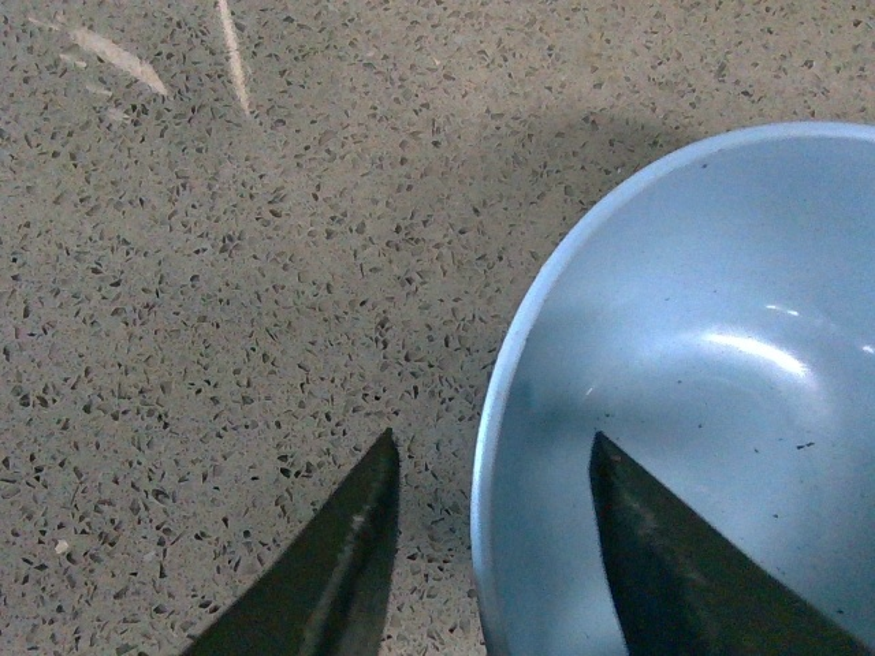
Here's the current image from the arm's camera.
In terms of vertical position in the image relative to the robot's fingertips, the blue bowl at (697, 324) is further up.
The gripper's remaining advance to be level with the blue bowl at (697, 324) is 3.8cm.
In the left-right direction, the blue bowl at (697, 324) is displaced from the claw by 5.5cm to the right.
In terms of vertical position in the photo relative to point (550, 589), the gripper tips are further up.
